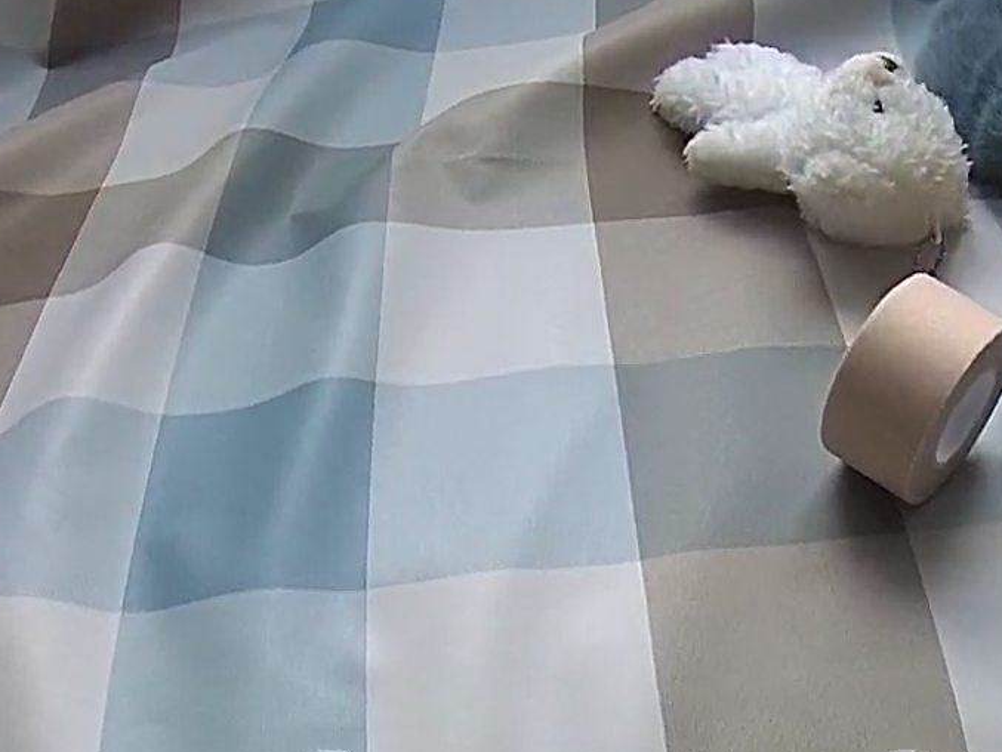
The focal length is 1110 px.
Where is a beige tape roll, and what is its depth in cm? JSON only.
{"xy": [915, 384], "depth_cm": 22.3}
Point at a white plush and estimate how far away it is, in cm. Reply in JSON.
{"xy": [866, 150], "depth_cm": 28.1}
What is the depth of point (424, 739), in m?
0.222
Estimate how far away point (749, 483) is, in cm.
25.8
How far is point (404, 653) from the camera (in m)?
0.234
